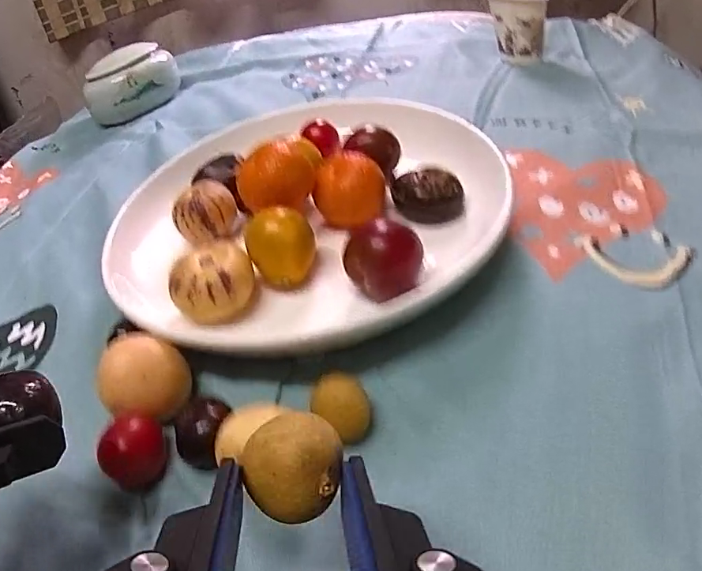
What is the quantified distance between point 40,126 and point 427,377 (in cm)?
120.8

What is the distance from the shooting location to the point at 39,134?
39.38 inches

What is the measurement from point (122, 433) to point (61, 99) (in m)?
1.631

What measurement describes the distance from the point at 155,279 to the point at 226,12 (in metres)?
1.146

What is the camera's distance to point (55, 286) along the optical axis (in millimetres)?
323

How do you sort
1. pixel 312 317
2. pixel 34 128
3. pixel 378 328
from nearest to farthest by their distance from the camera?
pixel 378 328
pixel 312 317
pixel 34 128

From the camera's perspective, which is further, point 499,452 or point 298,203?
point 298,203

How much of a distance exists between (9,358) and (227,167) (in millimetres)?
205

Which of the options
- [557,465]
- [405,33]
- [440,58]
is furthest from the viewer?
[405,33]

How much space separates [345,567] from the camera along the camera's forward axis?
0.156m

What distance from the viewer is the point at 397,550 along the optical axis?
7.9 cm

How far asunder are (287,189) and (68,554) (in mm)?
219

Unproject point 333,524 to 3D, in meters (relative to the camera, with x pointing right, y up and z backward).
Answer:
(-0.005, -0.091, -0.170)

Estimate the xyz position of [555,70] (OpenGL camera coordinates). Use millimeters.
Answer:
(233, 246, -476)

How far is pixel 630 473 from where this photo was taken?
0.536 feet

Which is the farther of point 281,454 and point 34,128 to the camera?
point 34,128

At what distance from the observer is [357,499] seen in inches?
3.74

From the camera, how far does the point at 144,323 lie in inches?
8.76

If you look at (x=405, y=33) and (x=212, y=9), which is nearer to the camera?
(x=405, y=33)

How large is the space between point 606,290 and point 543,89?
0.933 feet

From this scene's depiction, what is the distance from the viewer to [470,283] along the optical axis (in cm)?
25.7

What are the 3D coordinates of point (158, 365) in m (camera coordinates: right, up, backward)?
(-0.087, -0.035, -0.206)

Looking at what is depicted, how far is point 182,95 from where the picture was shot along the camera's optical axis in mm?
609
